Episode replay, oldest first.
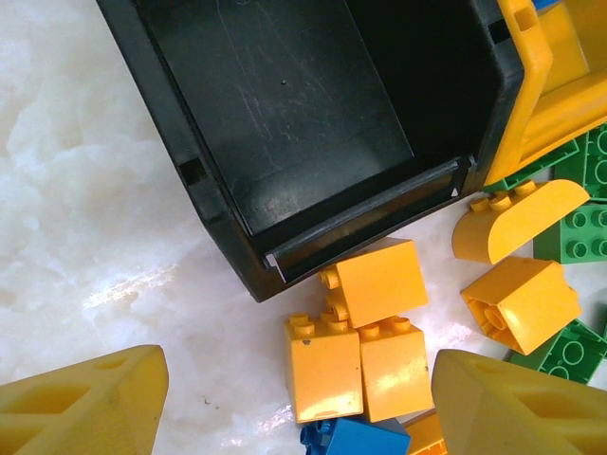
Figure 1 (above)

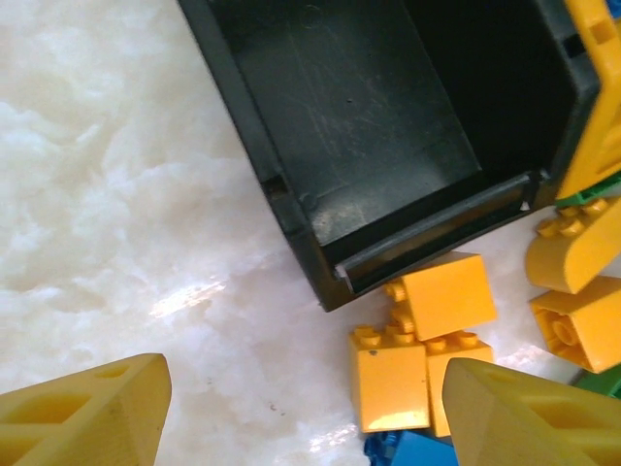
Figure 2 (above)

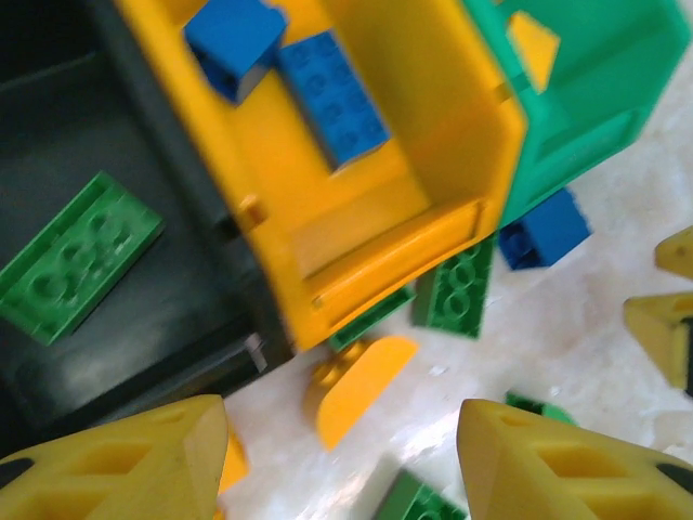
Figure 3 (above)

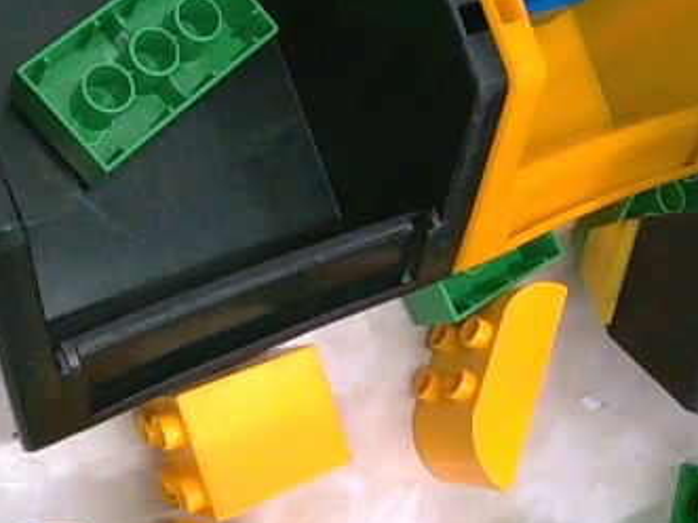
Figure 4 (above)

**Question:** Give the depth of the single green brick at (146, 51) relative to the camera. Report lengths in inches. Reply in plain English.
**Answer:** Roughly 8.5in from the viewpoint.

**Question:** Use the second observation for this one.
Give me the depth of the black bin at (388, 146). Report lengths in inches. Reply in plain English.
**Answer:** Roughly 8.0in from the viewpoint.

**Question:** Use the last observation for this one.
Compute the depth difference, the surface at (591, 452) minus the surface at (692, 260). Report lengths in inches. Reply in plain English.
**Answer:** The surface at (591, 452) sits 2.2in further back.

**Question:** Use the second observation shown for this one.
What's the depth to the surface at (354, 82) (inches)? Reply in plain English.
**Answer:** Depth: 8.0in.

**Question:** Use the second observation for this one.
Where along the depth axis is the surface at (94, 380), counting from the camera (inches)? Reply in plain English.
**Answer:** Its depth is about 3.0in.

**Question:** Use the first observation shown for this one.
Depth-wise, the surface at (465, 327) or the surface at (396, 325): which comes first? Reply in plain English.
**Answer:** The surface at (396, 325) is closest.

